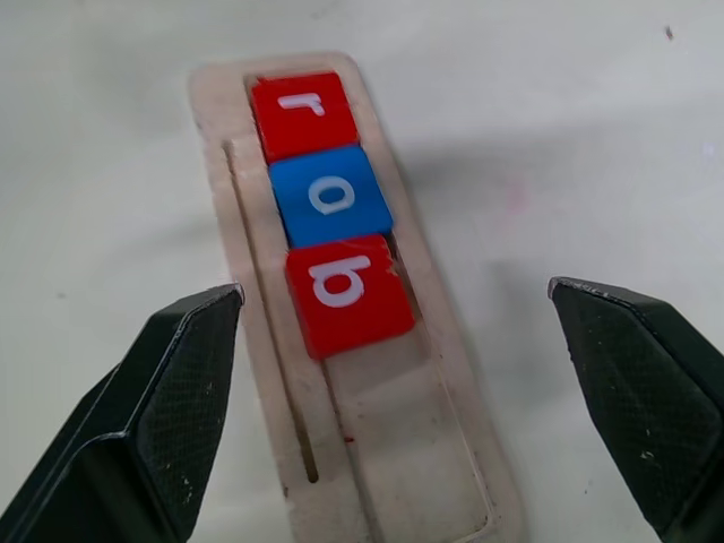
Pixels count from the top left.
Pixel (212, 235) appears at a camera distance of 144 mm.
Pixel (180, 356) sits 69 mm from the camera.
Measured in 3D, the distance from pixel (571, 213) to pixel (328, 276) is 98 mm.
